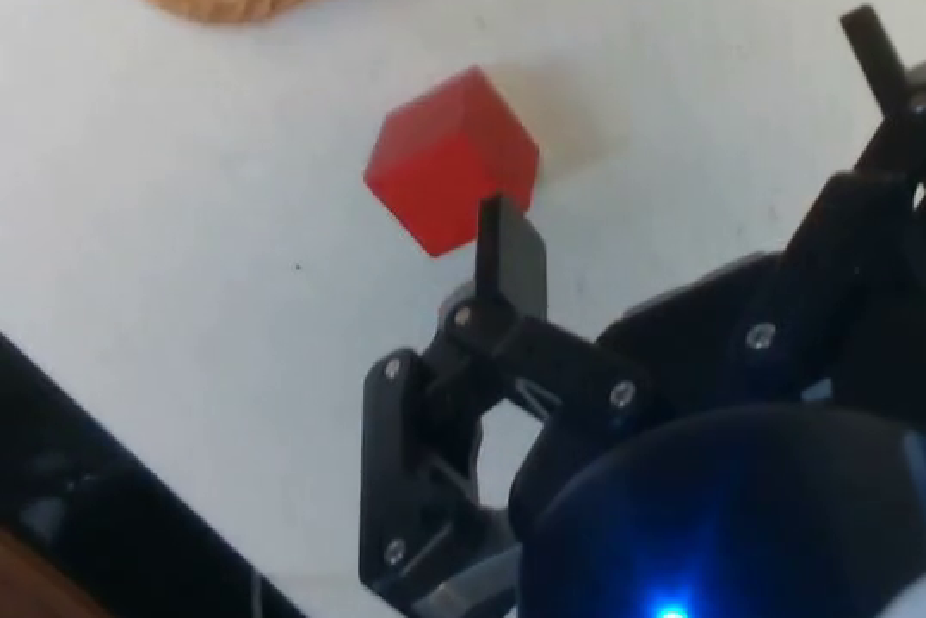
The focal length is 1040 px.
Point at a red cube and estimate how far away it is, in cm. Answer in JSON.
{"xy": [453, 148], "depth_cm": 40.3}
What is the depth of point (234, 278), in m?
0.53
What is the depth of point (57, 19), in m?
0.44
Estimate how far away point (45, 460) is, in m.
0.74
